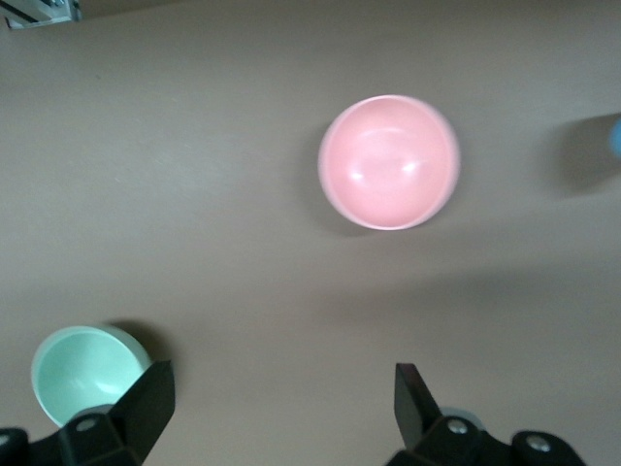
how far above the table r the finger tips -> about 29.0 centimetres
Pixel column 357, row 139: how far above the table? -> about 2.4 centimetres
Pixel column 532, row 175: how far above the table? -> about 0.0 centimetres
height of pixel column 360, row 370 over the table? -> about 0.0 centimetres
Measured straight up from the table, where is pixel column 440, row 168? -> about 3.7 centimetres
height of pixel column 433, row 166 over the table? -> about 2.9 centimetres
